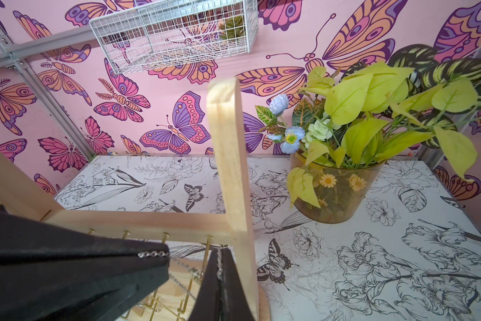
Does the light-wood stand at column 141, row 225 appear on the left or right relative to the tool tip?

left

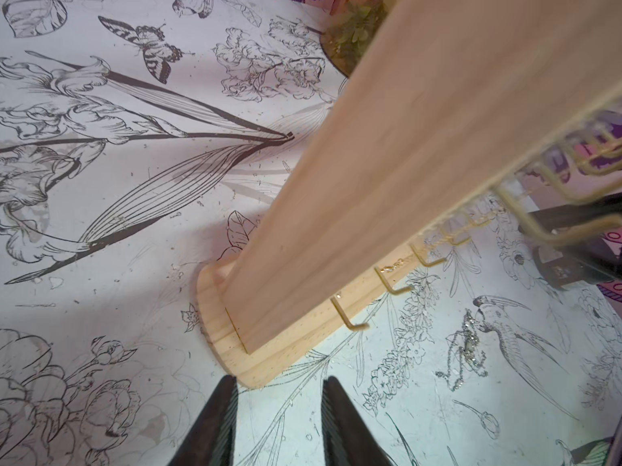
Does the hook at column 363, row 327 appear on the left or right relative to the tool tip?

right

